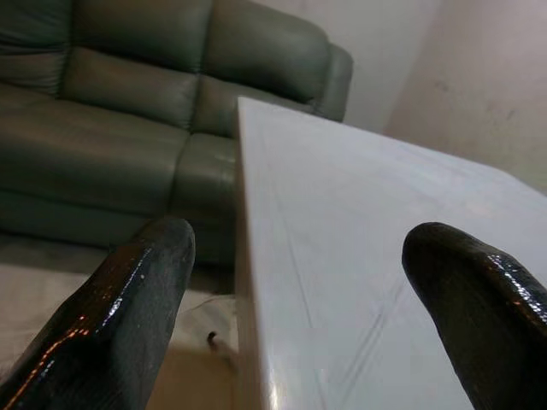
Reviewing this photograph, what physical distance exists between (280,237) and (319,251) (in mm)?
34

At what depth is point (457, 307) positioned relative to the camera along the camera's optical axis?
78mm

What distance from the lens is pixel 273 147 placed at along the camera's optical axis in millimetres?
526

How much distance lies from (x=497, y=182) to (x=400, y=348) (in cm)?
74.0

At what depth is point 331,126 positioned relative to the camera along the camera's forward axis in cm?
77.4

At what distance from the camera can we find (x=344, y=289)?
0.831 ft

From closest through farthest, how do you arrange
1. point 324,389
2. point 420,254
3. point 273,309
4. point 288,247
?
1. point 420,254
2. point 324,389
3. point 273,309
4. point 288,247

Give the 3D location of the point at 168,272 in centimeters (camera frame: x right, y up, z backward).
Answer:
(-2.5, -1.7, -8.2)

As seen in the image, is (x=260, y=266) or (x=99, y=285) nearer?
(x=99, y=285)

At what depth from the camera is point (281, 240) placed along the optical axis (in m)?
0.288

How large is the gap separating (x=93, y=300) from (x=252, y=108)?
668 mm

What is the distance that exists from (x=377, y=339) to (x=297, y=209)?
16.4 centimetres

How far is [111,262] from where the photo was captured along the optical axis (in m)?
0.071

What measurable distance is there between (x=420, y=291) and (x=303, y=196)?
299mm

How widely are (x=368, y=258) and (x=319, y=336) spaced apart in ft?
0.404

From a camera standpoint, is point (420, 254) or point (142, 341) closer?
point (142, 341)

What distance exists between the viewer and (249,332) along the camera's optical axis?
208 millimetres

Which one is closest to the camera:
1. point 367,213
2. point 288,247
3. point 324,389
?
point 324,389

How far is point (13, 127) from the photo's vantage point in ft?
3.079

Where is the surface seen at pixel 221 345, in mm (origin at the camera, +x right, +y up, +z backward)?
(-162, -433, -1042)

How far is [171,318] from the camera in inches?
3.41

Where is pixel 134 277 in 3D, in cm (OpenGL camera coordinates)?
(-2.7, -1.5, -6.7)

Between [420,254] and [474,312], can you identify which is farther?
[420,254]
